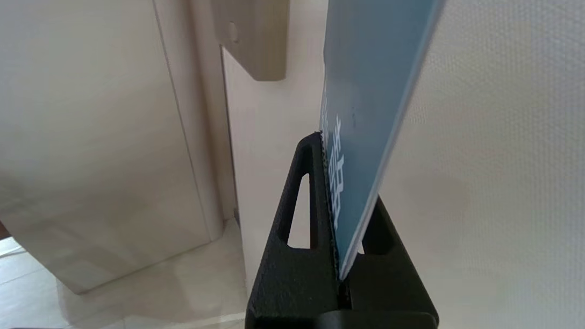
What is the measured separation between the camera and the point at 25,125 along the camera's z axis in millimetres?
588

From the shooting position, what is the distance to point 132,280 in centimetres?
100.5

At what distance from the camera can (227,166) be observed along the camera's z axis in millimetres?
935

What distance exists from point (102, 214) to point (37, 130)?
269 mm

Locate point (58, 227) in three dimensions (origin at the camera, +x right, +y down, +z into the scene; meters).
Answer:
(-0.521, 0.139, 0.766)

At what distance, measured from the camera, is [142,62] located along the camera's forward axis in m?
0.621

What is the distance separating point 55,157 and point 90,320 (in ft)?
1.737

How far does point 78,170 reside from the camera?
696 mm

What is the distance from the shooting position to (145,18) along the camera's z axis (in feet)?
1.887

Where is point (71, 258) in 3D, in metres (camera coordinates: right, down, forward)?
(-0.553, 0.236, 0.861)

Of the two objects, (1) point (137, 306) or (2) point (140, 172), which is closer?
(2) point (140, 172)

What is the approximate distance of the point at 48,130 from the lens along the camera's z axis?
24.16 inches

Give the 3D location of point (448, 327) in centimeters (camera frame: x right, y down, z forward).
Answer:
(8.7, 9.1, 19.3)

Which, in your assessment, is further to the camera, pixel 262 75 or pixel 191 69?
pixel 191 69

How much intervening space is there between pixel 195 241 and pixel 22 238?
0.436 metres

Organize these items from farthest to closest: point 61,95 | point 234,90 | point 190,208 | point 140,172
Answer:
point 190,208, point 140,172, point 61,95, point 234,90

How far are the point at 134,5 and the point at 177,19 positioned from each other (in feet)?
0.236

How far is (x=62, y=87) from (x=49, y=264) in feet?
1.629

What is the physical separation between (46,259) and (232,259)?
0.469 metres

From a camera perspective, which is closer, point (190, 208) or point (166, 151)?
point (166, 151)

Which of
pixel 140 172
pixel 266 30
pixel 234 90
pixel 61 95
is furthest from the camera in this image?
pixel 140 172

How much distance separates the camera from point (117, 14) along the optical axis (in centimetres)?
54.9

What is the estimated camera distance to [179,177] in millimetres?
853
